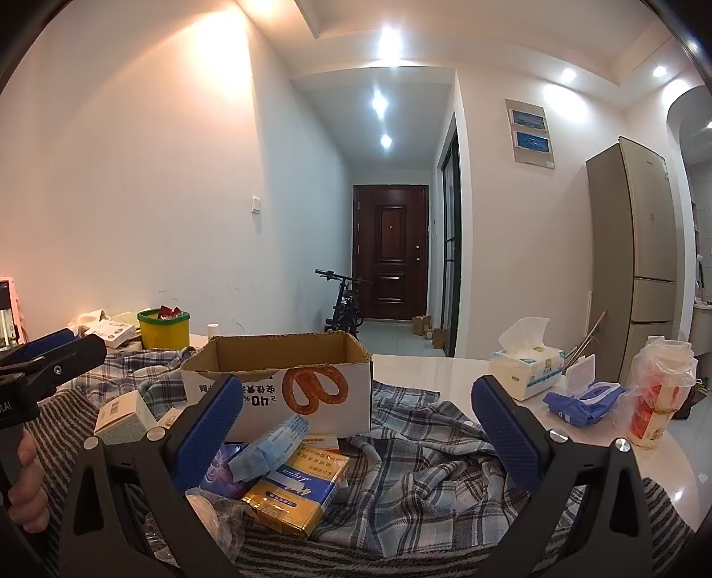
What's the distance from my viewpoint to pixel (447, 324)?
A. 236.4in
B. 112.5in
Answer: B. 112.5in
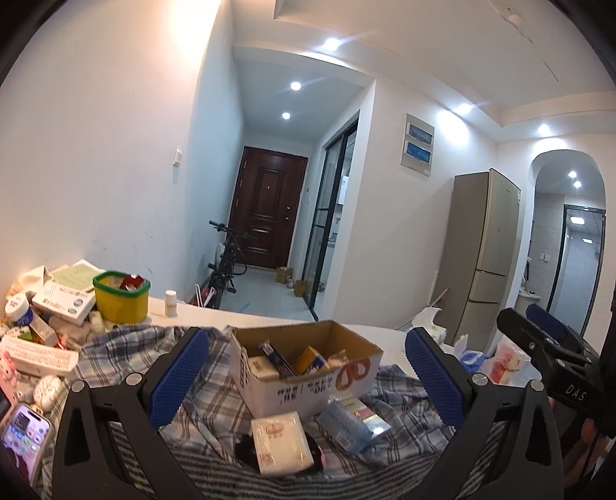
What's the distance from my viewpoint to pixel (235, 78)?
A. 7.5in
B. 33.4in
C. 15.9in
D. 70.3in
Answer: D. 70.3in
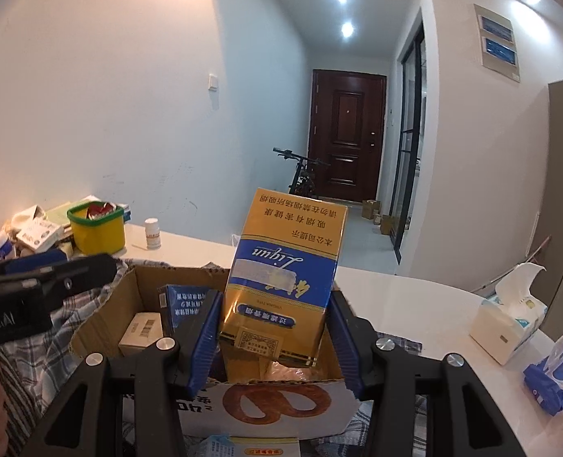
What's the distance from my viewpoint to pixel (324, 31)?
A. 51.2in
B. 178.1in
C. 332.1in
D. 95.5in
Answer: D. 95.5in
